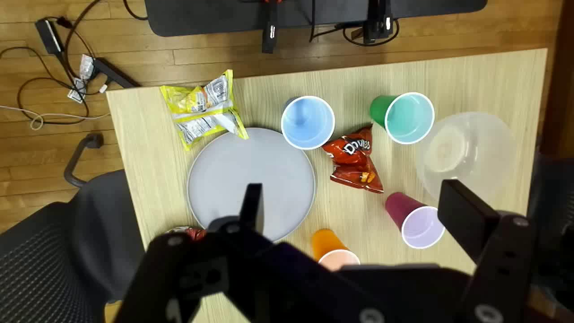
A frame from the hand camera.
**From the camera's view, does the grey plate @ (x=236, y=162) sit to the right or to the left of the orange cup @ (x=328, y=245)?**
Left

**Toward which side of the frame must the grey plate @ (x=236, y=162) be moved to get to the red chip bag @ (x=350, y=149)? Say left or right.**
Right

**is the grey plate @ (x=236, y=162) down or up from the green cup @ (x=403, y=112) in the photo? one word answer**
Down

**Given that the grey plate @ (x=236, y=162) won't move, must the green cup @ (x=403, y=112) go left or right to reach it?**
Left

